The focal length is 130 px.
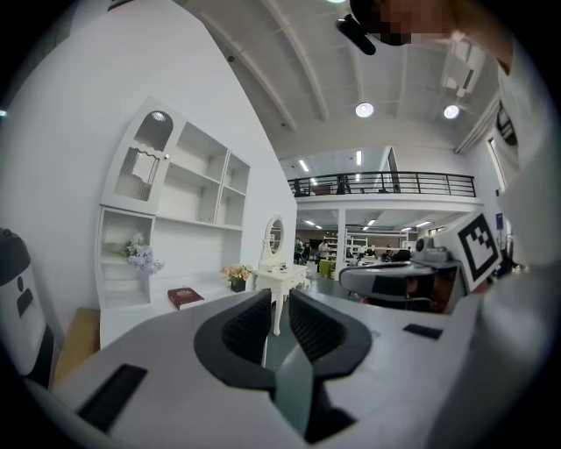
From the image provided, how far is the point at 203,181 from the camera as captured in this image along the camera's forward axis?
0.904 m

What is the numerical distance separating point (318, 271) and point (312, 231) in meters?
1.971

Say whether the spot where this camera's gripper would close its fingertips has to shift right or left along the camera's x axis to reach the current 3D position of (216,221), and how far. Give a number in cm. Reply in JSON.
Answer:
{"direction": "left", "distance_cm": 47.2}

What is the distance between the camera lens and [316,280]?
4059 millimetres

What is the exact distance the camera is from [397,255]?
7.450 ft

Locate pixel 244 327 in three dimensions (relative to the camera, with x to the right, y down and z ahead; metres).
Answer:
(-0.022, 0.065, 0.070)

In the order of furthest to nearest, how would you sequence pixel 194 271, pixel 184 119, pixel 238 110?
pixel 238 110 → pixel 194 271 → pixel 184 119

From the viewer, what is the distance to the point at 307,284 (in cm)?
239.3

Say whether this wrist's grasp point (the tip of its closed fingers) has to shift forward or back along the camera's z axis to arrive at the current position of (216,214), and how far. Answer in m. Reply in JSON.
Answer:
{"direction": "forward", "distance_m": 0.821}

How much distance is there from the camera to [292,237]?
279.6 centimetres

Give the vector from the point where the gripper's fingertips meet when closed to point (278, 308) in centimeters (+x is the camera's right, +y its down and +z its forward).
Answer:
(-1.3, 95.6, 135.0)

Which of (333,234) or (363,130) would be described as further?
(333,234)

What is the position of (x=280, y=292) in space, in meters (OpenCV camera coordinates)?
(0.016, 0.800, 1.481)

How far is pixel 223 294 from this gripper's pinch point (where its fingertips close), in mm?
1019

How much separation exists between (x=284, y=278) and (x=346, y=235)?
3385 millimetres

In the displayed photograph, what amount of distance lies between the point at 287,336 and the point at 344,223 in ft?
11.942

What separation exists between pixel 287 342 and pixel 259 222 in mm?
1590

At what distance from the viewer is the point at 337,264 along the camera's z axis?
12.838ft

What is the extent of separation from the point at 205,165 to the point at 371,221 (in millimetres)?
5700

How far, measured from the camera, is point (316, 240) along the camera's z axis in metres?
6.023

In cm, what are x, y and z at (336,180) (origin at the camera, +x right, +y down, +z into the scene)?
(215.2, -170.3, 459.1)

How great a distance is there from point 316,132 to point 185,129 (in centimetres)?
565.3

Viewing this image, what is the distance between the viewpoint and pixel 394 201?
3.369 metres

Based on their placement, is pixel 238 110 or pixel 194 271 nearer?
pixel 194 271

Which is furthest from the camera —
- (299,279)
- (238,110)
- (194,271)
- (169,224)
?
(299,279)

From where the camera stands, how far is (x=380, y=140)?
3.757 metres

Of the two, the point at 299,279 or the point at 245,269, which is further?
the point at 299,279
